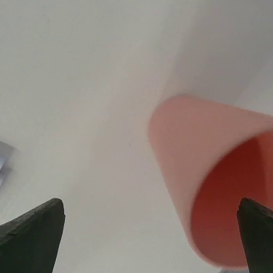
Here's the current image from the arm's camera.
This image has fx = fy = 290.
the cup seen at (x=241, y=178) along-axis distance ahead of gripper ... 51 mm
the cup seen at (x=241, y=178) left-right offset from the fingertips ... 68 mm right
